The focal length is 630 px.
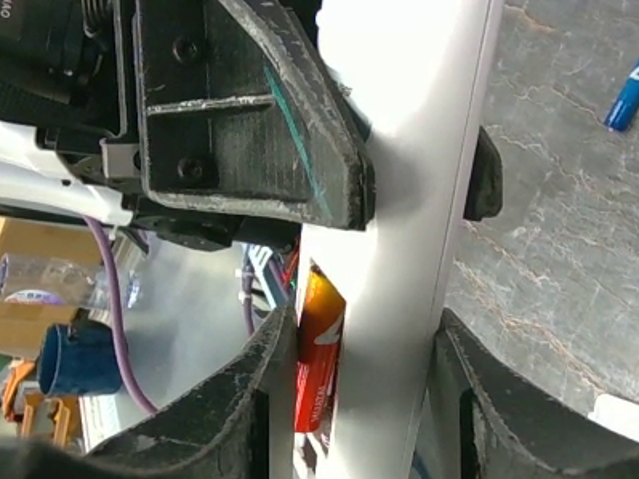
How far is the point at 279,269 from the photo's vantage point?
0.564 meters

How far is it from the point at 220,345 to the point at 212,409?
54.6cm

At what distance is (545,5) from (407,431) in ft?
1.012

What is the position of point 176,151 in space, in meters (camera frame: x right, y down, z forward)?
(-0.036, -0.023, 0.164)

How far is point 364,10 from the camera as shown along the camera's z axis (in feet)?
0.361

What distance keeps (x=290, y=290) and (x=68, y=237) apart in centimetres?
41.3

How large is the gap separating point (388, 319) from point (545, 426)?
50 mm

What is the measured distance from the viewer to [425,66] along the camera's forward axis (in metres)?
0.103

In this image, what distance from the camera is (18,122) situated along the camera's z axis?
0.262 metres

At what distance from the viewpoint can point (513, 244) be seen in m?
0.351

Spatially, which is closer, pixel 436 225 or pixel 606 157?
pixel 436 225

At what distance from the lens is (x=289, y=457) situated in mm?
125

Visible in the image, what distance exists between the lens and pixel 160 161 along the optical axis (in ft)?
0.536

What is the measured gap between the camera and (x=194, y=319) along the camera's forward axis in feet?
2.227

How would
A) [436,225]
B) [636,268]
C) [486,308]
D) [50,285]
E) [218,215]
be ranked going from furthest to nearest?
[50,285], [218,215], [486,308], [636,268], [436,225]

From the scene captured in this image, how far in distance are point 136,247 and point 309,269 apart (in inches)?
28.96

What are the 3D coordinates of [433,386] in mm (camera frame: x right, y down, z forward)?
(26, 34, 141)

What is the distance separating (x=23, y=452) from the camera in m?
0.038

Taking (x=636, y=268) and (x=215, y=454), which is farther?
(x=636, y=268)

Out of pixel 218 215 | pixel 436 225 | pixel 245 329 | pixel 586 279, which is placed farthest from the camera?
pixel 245 329

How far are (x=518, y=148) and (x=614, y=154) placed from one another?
63mm

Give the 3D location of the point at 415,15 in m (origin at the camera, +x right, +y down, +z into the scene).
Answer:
(0.016, -0.037, 0.103)

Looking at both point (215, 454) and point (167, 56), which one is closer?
point (215, 454)
